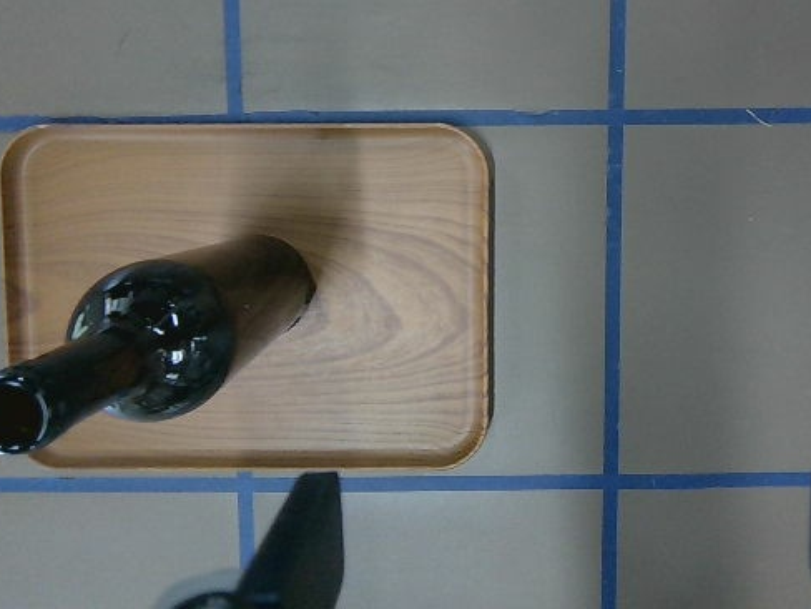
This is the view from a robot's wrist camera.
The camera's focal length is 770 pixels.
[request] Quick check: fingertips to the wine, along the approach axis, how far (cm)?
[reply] 16.0 cm.
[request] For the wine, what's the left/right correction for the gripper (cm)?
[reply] Left by 16.4 cm.
